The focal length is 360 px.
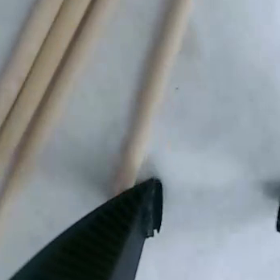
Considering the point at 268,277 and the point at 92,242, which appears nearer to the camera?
the point at 92,242

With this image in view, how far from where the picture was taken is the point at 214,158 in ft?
0.43

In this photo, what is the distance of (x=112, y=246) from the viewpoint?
0.10m

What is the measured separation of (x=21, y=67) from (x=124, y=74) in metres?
0.03

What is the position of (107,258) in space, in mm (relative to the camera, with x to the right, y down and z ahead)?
(-8, 29, 93)

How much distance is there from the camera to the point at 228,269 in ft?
0.50

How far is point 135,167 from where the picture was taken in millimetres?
133

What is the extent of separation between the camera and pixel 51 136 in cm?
12.8

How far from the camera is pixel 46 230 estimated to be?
14.4cm

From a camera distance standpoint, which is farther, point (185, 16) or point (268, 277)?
point (268, 277)

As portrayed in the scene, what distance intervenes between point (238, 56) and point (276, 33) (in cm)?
1.4

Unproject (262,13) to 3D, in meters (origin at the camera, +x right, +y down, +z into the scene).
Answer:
(0.038, -0.040, 0.110)

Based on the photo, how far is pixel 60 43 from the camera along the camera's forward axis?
0.376 ft

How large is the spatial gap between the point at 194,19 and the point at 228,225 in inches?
3.15

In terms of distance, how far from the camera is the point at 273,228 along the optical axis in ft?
0.47

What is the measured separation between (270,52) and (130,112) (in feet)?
0.17

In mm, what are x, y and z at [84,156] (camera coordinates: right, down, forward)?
(-19, 6, 132)

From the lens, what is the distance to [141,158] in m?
0.13

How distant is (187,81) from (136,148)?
30 millimetres

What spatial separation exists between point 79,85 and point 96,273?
0.196 ft

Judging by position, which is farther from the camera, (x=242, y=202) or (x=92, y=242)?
(x=242, y=202)
